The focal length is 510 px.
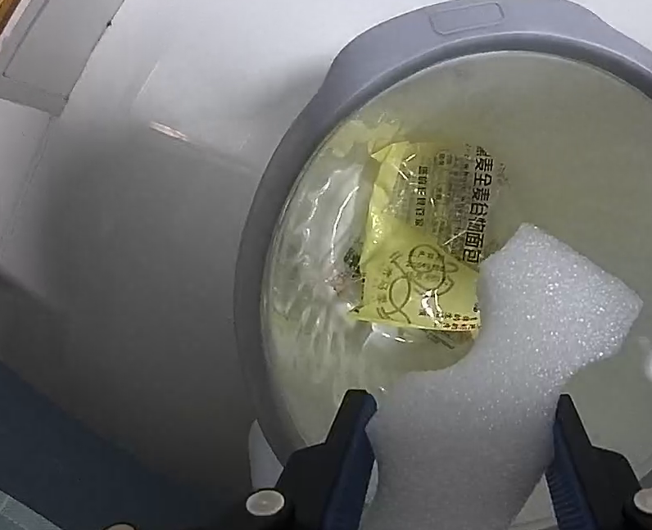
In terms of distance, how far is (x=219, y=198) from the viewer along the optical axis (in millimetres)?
358

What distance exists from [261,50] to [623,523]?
1.174ft

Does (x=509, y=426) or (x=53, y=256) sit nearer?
(x=509, y=426)

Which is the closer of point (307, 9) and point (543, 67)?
point (543, 67)

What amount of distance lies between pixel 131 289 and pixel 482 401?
0.326m

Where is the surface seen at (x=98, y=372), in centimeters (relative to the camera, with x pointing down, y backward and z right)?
(8.2, -37.7, -19.0)

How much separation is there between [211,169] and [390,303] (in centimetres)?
16.8

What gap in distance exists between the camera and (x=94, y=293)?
0.369 meters

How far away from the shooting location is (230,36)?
0.343 meters

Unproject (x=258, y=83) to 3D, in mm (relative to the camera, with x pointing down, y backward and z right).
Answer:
(-129, -348, -54)

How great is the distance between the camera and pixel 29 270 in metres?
0.366

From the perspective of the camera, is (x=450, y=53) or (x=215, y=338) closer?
(x=450, y=53)

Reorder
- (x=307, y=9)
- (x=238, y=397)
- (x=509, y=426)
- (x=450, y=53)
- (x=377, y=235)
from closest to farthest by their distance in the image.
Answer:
(x=509, y=426)
(x=450, y=53)
(x=377, y=235)
(x=307, y=9)
(x=238, y=397)

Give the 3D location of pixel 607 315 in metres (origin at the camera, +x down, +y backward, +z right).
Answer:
(0.011, -0.096, 0.060)

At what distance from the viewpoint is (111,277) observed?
1.205 feet

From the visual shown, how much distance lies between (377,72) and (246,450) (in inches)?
13.14

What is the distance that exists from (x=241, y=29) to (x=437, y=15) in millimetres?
260

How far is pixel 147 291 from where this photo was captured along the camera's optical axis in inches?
14.50

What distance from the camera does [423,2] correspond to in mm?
336

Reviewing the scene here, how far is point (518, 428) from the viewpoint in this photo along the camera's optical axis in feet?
0.317

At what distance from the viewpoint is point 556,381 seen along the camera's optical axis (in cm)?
9.7

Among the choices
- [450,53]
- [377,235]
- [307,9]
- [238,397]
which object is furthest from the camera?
[238,397]

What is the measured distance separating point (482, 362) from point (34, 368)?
404 mm
